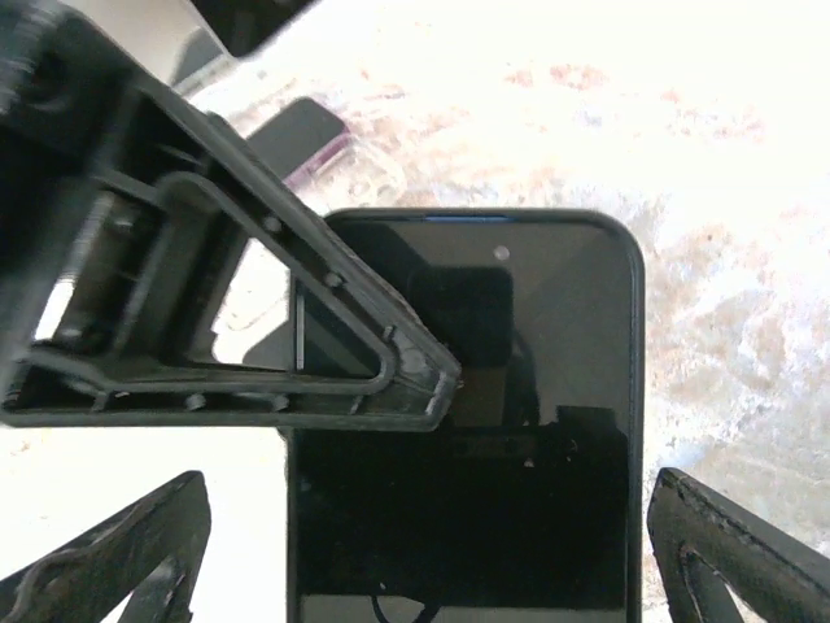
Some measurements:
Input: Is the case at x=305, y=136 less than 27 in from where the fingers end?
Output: Yes
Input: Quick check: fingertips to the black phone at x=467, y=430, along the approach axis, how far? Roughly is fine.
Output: 2 cm
